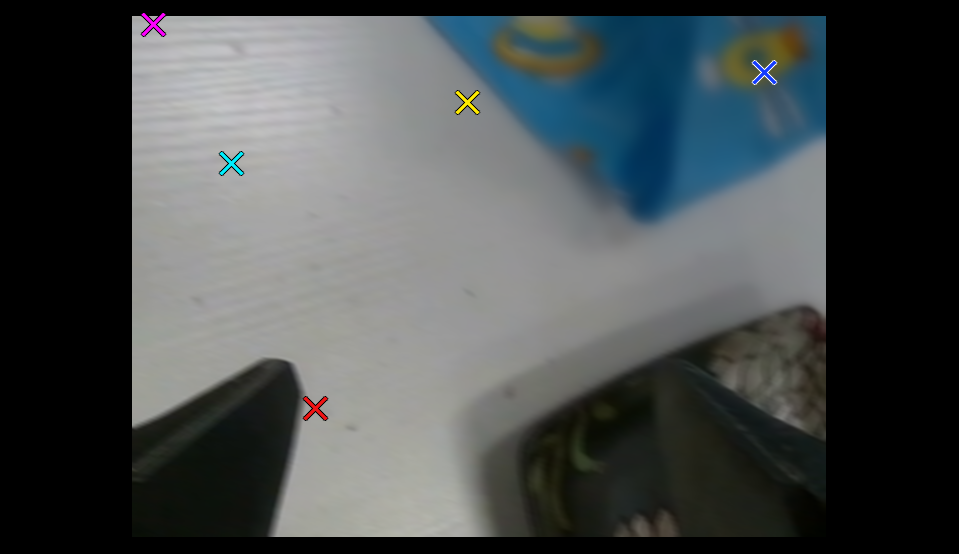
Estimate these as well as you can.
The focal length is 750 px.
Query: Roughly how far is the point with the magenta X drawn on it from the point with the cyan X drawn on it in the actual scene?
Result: approx. 5.2cm
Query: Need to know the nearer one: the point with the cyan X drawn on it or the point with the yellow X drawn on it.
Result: the point with the cyan X drawn on it
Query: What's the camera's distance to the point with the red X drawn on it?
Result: approx. 27.8cm
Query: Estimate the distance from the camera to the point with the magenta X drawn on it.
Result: approx. 25.8cm
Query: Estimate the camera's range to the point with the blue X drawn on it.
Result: approx. 25.5cm
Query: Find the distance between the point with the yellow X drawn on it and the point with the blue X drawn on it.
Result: approx. 11.9cm
